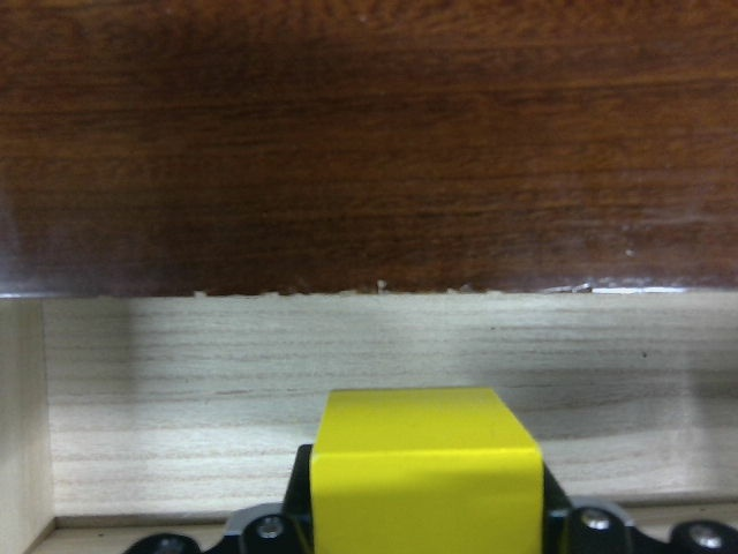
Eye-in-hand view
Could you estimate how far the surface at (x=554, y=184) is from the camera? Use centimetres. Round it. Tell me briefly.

About 14 centimetres from the camera.

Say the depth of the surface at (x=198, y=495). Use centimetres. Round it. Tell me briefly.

About 22 centimetres from the camera.

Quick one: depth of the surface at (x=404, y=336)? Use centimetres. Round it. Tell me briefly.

22 centimetres.

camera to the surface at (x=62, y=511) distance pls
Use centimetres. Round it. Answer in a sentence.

The camera is 22 centimetres from the surface at (x=62, y=511).

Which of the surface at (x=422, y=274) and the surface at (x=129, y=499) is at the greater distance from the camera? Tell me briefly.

Looks like the surface at (x=129, y=499).

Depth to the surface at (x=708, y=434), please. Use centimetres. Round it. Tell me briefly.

23 centimetres.

